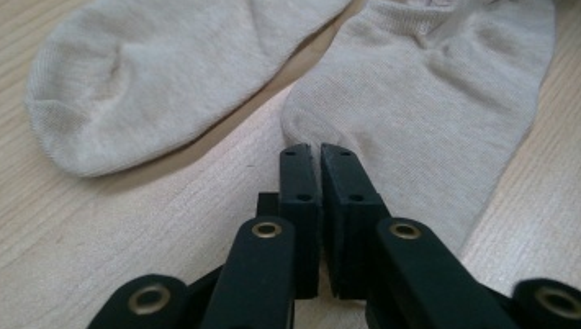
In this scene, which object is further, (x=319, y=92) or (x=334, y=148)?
(x=319, y=92)

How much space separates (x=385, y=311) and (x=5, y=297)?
11.3 centimetres

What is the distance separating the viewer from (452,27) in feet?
0.52

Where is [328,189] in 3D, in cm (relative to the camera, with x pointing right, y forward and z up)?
(0.9, 9.0, -0.6)

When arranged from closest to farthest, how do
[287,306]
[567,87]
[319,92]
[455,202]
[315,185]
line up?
[287,306] → [315,185] → [455,202] → [319,92] → [567,87]

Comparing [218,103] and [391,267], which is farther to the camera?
[218,103]

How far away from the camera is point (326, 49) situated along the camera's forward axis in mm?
153

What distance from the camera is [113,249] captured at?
115 millimetres

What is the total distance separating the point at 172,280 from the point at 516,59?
6.19 inches

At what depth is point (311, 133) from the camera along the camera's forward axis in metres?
0.12

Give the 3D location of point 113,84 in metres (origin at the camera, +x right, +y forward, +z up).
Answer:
(-0.072, 0.140, 0.033)

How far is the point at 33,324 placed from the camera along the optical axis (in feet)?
0.34

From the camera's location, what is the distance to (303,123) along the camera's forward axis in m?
0.12

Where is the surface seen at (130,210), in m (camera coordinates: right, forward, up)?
(-0.055, 0.121, -0.016)

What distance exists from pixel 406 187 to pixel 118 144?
10.0cm

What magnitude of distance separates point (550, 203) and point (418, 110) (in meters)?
0.06

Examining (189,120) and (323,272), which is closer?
(323,272)

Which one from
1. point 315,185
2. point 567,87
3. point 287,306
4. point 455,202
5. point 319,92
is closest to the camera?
point 287,306

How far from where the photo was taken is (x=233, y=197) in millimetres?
125

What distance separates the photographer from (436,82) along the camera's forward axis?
5.48 inches

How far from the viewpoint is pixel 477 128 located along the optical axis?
0.12 meters

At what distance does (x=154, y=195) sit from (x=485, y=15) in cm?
16.5
